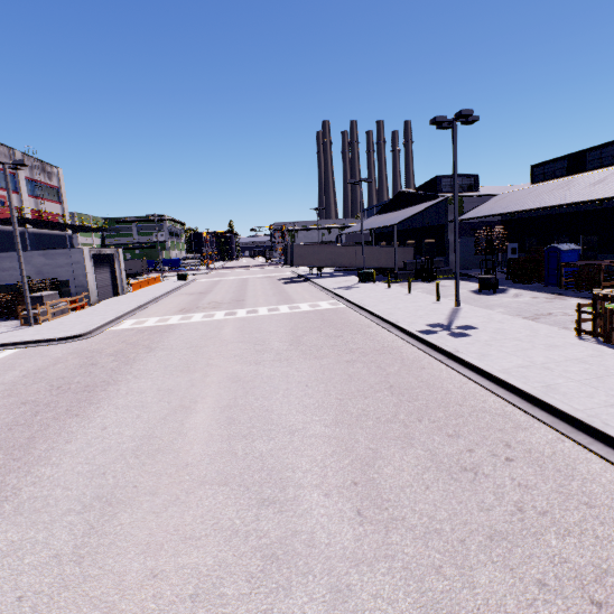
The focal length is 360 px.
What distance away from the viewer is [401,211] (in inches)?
1707

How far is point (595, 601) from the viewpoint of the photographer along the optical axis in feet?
13.1

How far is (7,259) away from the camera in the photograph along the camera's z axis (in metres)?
29.5

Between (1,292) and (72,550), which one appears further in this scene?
(1,292)

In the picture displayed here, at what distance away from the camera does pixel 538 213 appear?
31.6 meters

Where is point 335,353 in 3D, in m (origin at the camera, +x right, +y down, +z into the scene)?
(1.12, 1.74, 13.65)

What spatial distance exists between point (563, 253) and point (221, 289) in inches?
1232

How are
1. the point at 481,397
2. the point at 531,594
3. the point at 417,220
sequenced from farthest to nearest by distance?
the point at 417,220
the point at 481,397
the point at 531,594

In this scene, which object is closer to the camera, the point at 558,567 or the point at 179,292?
the point at 558,567

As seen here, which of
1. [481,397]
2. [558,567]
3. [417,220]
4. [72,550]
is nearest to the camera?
[558,567]

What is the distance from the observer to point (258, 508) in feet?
19.5

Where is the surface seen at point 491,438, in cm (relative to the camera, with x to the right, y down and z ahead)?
(374, 265, 723)

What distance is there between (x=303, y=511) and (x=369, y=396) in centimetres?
436

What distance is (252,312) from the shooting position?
24.0 meters

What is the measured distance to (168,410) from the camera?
9872 mm

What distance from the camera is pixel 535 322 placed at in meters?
14.9

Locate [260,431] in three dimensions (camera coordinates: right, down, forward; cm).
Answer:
(-103, 281, 833)

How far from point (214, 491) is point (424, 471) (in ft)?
12.1

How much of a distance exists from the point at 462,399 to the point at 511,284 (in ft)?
73.2

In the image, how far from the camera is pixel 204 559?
5082mm

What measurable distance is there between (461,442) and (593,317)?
883 centimetres

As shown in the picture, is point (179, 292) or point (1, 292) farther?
point (179, 292)

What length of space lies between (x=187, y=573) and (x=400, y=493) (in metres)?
3.27
